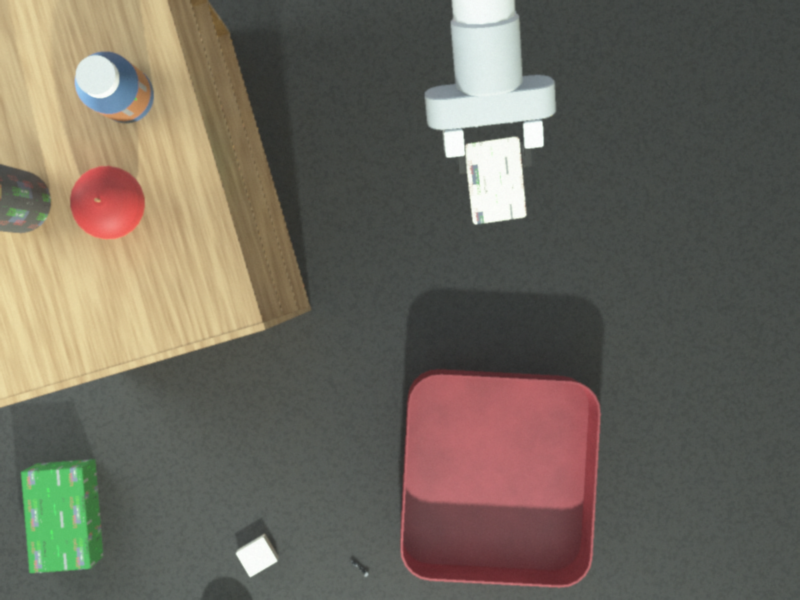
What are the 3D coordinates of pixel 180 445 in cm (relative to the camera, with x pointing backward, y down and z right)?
(-153.3, 18.9, -28.6)

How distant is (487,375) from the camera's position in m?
1.475

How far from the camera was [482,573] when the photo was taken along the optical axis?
1497 mm

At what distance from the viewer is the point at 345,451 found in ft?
5.030

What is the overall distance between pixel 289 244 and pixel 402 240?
0.146 m

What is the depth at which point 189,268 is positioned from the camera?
3.275 feet

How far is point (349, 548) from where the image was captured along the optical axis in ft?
5.039

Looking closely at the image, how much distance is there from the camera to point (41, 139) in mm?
996

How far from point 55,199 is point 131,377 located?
0.568 m

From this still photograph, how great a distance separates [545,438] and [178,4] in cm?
72.3

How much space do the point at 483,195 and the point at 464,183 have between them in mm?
342

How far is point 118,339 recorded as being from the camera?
39.35 inches

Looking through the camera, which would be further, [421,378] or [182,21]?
[421,378]

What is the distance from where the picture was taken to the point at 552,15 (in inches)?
59.87

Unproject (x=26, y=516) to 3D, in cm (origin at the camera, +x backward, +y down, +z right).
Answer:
(-146.9, 27.0, -46.6)

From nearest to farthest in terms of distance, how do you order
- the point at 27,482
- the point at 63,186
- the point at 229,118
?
the point at 63,186
the point at 229,118
the point at 27,482

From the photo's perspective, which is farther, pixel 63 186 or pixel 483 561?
pixel 483 561

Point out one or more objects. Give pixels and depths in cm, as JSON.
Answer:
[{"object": "bin", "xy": [499, 478], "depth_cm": 153.1}, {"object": "block", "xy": [257, 555], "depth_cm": 151.5}]
